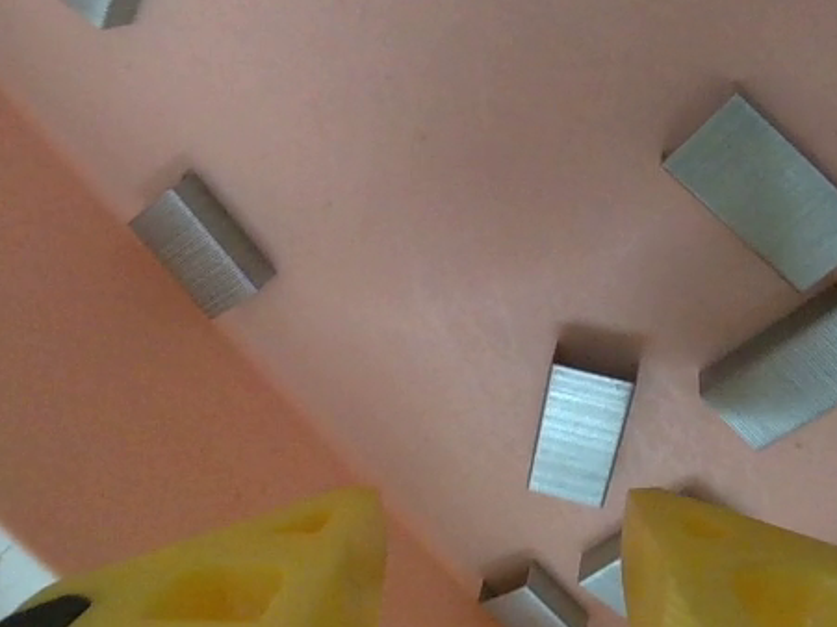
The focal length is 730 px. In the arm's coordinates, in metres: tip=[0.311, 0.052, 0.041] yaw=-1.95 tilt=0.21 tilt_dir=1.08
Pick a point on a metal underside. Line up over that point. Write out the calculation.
Metal underside: at (739, 166)
Where the gripper would land: (533, 415)
Gap right in the image ~ 0.025 m
Gap up in the image ~ 0.042 m
Image right, in the arm's axes = (cos(yaw), sin(yaw)) = (cos(-1.95), sin(-1.95)) = (-0.370, -0.929)
Image up, in the arm's axes = (-sin(yaw), cos(yaw)) = (0.929, -0.370)
Move = gap right * image right + gap up * image up = 0.025 * (-0.370, -0.929) + 0.042 * (0.929, -0.370) = (0.030, -0.039) m
Goal = tip + move = (0.311, 0.052) + (0.030, -0.039) = (0.341, 0.013) m
Distance to move = sqrt(0.030**2 + (-0.039)**2) = 0.049 m
Lined up before moving (within 0.02 m)? 0.049 >= 0.02, so no
